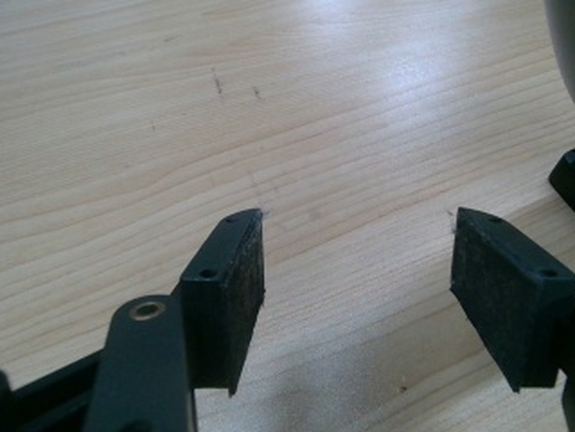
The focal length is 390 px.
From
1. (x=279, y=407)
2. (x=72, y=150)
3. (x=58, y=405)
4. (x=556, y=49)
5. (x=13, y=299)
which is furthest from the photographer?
(x=72, y=150)

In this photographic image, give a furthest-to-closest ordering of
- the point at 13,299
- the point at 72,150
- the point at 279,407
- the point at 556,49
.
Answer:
the point at 72,150
the point at 13,299
the point at 279,407
the point at 556,49

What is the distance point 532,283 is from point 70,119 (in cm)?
25.9

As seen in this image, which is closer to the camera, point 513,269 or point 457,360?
point 513,269

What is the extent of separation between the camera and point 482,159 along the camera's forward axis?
18.8cm

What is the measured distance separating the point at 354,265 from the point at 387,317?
0.026 m

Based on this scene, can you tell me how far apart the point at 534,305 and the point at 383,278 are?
88mm

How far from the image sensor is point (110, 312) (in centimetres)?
16.3

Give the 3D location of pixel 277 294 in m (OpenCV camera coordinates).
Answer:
(-0.004, 0.032, 0.159)

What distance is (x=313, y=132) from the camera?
0.214m

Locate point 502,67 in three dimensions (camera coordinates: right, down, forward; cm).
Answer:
(13.3, -9.2, 23.1)

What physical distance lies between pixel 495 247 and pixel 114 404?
0.076 metres

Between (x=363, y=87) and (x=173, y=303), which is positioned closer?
(x=173, y=303)

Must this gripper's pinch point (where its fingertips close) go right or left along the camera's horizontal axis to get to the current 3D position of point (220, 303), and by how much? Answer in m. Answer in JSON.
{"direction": "left", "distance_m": 0.031}

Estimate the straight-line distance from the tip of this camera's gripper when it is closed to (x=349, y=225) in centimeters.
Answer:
6.2

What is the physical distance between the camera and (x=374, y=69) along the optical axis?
24.4cm

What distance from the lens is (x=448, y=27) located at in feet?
0.866

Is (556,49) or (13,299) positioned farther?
(13,299)

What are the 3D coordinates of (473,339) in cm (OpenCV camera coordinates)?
(6.8, 4.5, 13.7)

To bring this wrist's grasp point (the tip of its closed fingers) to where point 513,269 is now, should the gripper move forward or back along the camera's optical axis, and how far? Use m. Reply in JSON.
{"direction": "back", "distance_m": 0.037}

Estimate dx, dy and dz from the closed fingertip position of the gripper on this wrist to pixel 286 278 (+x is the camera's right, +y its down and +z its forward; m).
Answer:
(-0.019, 0.018, 0.050)

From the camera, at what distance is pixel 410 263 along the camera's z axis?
6.24 inches

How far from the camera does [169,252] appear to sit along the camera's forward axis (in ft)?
0.582

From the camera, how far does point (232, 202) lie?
19.1 cm

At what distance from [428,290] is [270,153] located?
0.106 meters

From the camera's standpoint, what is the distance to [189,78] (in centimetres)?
25.9

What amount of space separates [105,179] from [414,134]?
0.165 m
